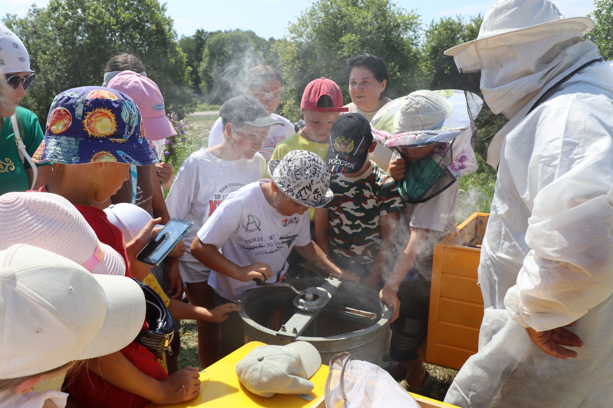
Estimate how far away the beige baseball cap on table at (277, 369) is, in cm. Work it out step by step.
Edge pixels: (235, 370), (320, 366)
Real span ~ 31.8 cm
Span in the image = sqrt((320 - 235)**2 + (370 - 366)**2) = 85 px
Focal length ~ 410 px
Distance from the camera = focal length * real span / span in the image = 410 * 31.8 / 85 = 153.4 cm
